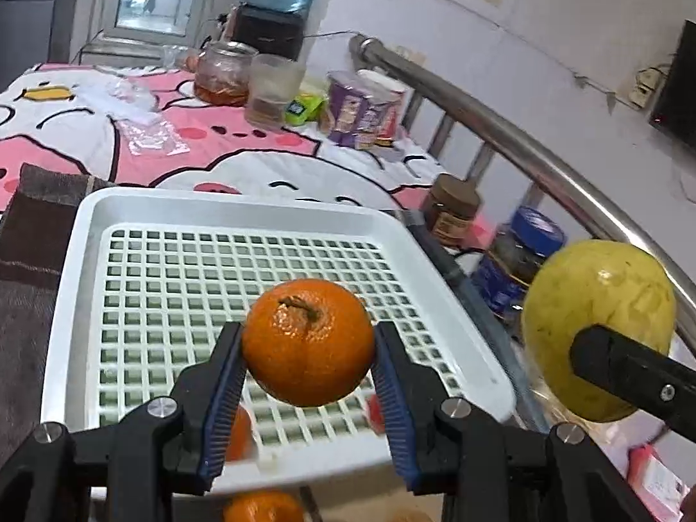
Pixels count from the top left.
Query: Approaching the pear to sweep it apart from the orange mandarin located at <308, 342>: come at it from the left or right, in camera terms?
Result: Left.
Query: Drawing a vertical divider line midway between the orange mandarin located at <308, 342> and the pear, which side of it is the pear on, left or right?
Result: Right.
